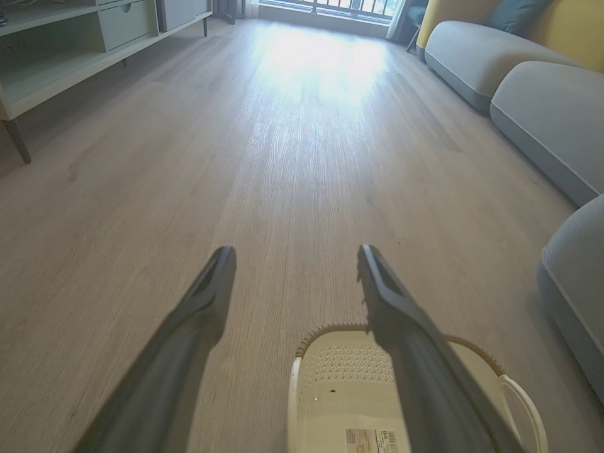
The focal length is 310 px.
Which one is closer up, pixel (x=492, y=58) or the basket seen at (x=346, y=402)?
The basket seen at (x=346, y=402)
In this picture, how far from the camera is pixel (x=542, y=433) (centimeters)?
34.8 centimeters
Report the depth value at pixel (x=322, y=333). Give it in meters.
0.440 meters
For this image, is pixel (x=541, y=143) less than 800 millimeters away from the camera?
No
